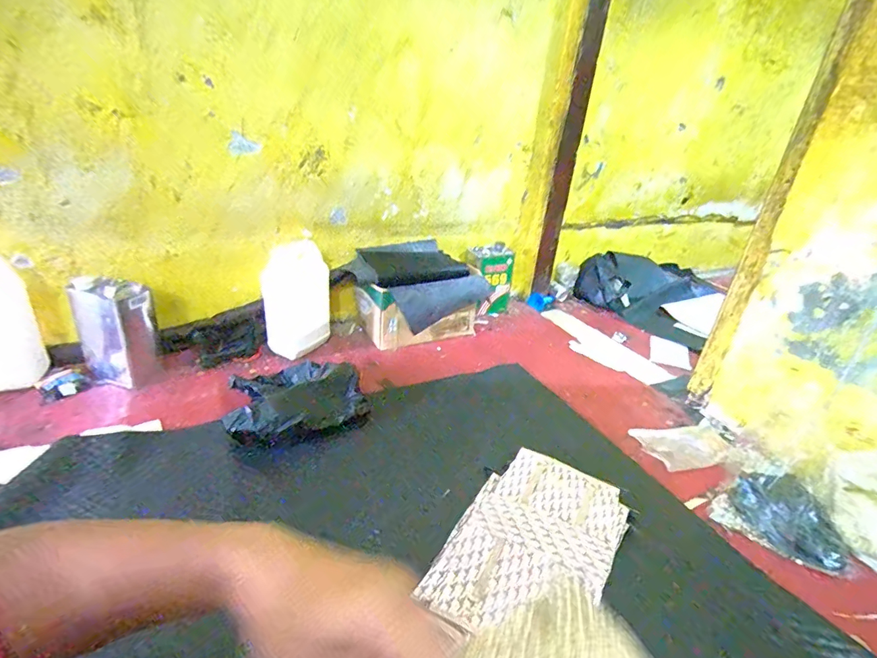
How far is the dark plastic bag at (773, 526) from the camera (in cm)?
89.2
